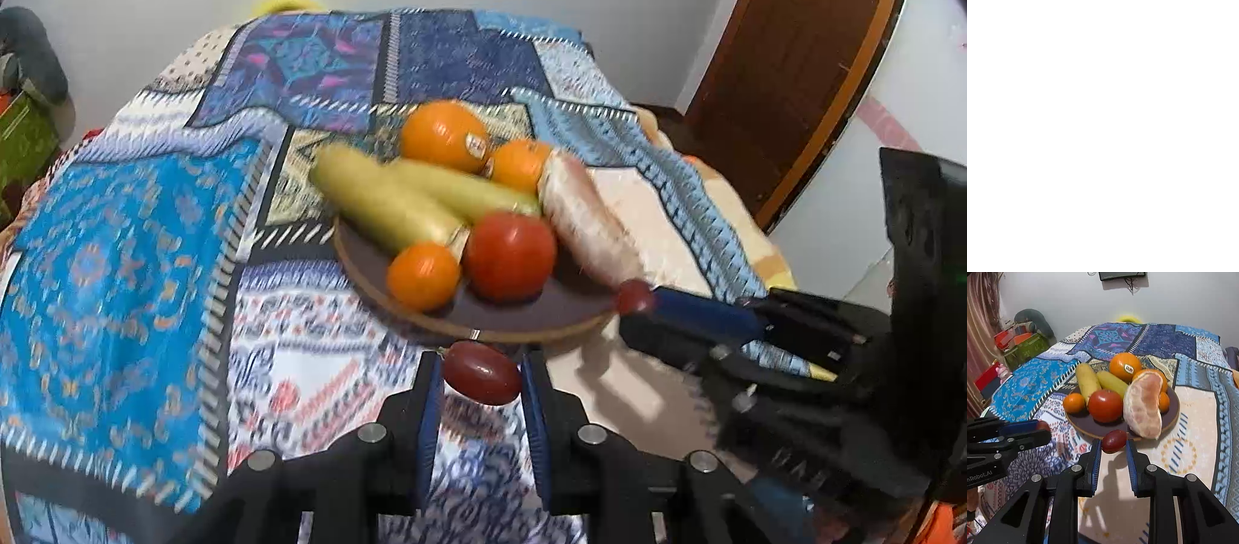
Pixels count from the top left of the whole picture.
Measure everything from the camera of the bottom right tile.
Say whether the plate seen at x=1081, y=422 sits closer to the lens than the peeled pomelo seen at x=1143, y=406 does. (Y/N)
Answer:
N
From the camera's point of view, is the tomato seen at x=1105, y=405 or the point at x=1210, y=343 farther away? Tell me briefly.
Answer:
The point at x=1210, y=343, by depth.
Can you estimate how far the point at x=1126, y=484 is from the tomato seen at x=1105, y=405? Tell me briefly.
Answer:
It's about 103 millimeters.
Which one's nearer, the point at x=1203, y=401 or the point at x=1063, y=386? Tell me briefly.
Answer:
The point at x=1203, y=401 is in front.
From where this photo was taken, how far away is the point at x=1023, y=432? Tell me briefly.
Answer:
It's 108 millimeters away.
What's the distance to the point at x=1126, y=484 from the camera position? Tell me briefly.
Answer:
I'd estimate 139 millimeters.
